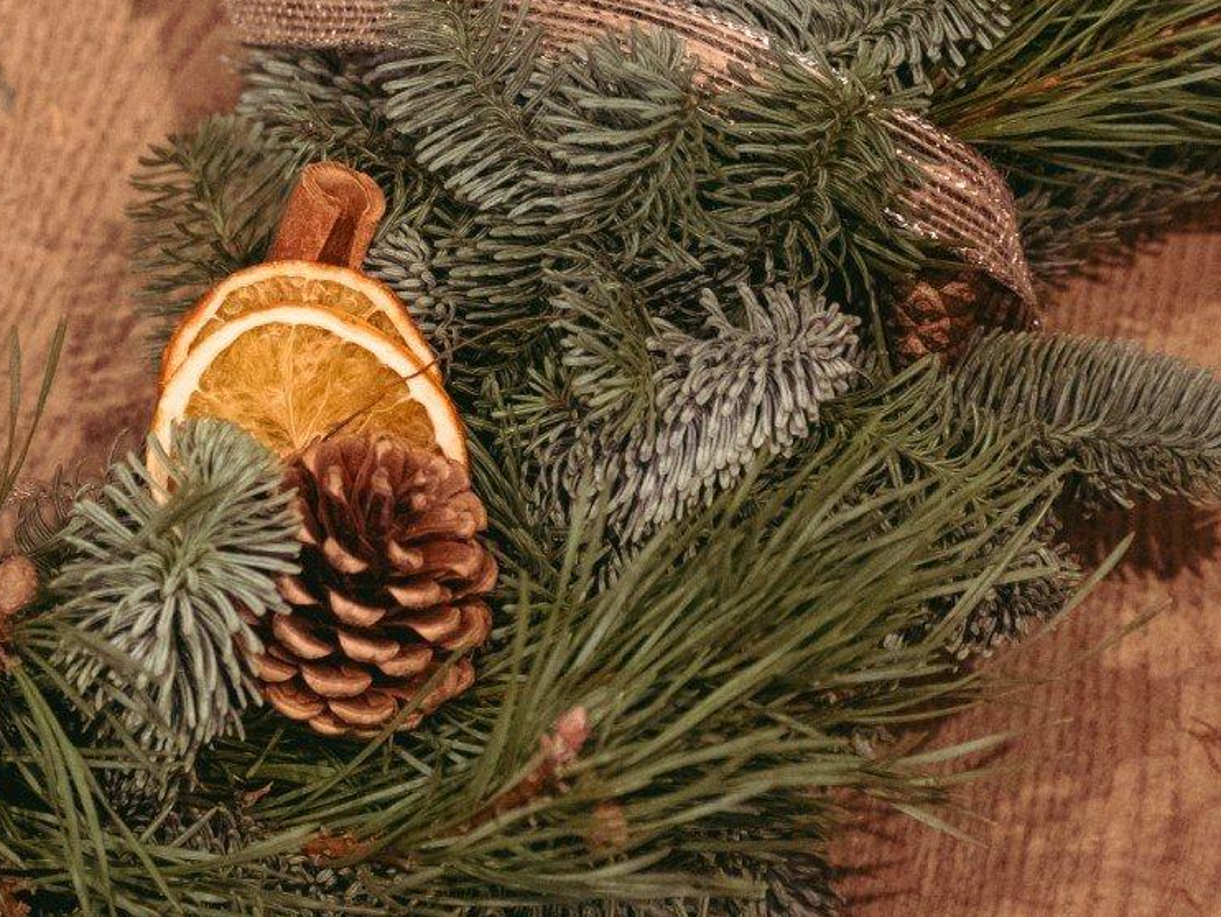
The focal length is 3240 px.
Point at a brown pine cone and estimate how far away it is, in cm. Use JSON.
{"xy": [379, 588], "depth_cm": 57.7}
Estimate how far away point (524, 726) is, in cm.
57.1
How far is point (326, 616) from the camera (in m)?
0.585
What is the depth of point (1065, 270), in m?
0.656
